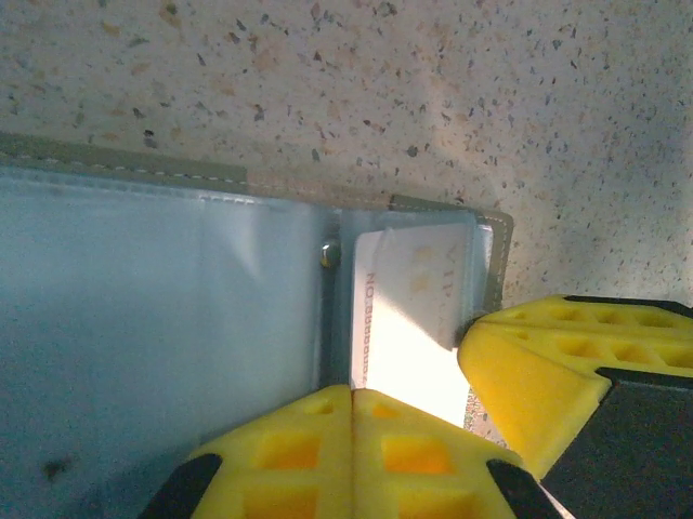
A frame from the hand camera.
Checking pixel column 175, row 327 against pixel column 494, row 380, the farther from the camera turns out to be pixel column 494, row 380.
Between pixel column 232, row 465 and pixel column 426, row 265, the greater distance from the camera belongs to pixel column 426, row 265.
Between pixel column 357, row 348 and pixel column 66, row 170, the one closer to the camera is pixel column 66, row 170.
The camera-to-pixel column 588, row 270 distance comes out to 0.18 m.
